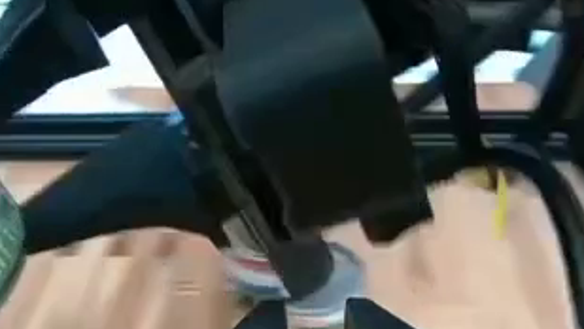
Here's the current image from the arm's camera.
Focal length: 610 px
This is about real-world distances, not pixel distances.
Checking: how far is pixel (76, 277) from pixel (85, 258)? 14 millimetres
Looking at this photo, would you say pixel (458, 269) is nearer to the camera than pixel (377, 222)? no
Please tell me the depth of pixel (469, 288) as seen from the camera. 501 millimetres
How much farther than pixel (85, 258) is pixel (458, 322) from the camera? 169 millimetres
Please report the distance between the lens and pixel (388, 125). 130 millimetres
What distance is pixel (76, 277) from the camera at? 289 millimetres
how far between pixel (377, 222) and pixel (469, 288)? 388 millimetres
